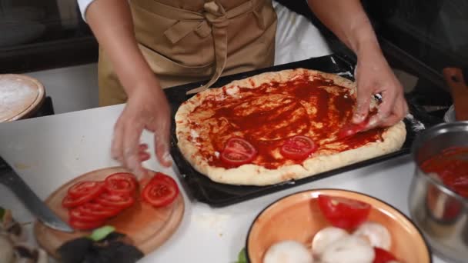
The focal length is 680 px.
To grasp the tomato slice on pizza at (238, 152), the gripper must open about 57 mm.
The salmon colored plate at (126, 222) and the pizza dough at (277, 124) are 358 mm apart.
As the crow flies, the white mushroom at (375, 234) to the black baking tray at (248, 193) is 205 mm.
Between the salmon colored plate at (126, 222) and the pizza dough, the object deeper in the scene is the pizza dough.
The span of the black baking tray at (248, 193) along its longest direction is 411 mm.
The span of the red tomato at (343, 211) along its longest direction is 65 mm.
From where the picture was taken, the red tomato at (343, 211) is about 892 mm away.
